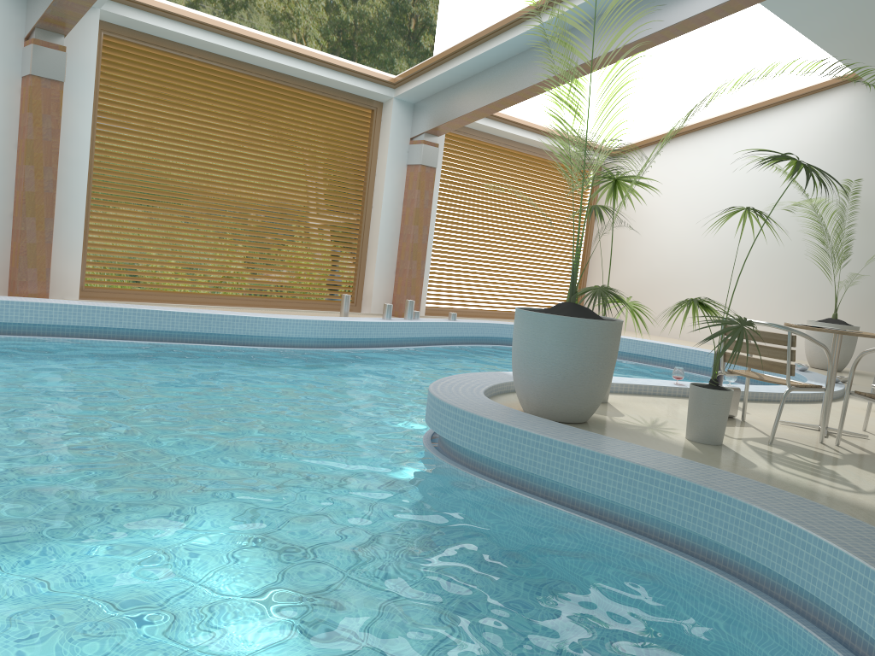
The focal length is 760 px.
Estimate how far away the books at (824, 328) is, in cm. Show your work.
Edge pixels: (795, 325), (847, 329)
Real span ≈ 36.6 cm
Span in the image = √((847 - 795)² + (329 - 325)²) = 52 px
Distance from the camera = focal length · real span / span in the image = 760 · 36.6 / 52 = 534.9 cm
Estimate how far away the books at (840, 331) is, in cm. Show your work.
Edge pixels: (817, 329), (864, 331)
Real span ≈ 32.5 cm
Span in the image = √((864 - 817)² + (331 - 329)²) = 47 px
Distance from the camera = focal length · real span / span in the image = 760 · 32.5 / 47 = 525.5 cm
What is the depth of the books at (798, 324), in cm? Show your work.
Edge pixels: (783, 324), (816, 326)
Real span ≈ 23.6 cm
Span in the image = √((816 - 783)² + (326 - 324)²) = 33 px
Distance from the camera = focal length · real span / span in the image = 760 · 23.6 / 33 = 543.5 cm
